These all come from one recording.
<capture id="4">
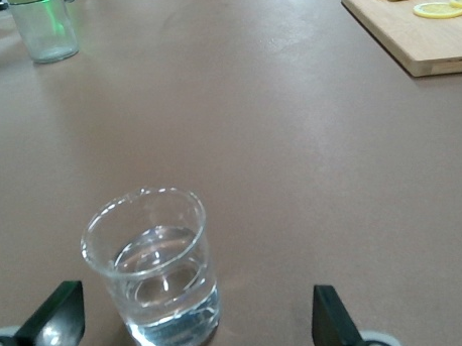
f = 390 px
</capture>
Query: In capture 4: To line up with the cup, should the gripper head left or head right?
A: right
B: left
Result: B
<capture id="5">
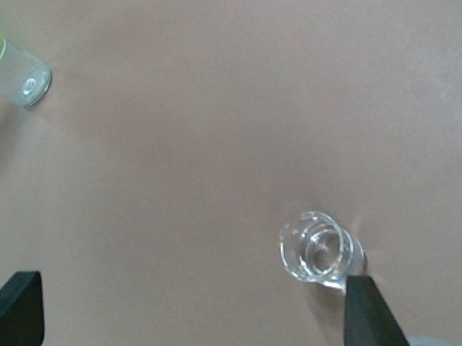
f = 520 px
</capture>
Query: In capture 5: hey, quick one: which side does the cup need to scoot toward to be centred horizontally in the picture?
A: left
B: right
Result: A
